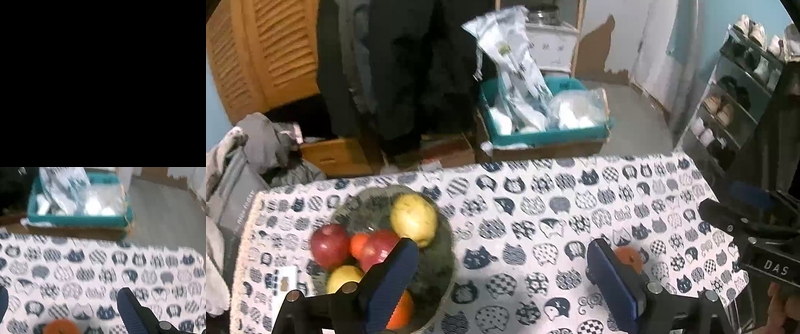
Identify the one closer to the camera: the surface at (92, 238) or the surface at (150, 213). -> the surface at (92, 238)
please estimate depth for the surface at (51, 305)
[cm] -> 33.0 centimeters
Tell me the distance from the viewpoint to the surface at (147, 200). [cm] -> 137.2 centimeters
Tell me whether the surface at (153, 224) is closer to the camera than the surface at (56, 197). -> no
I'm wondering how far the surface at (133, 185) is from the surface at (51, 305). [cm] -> 142.9 centimeters
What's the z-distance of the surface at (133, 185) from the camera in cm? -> 150.8 centimeters
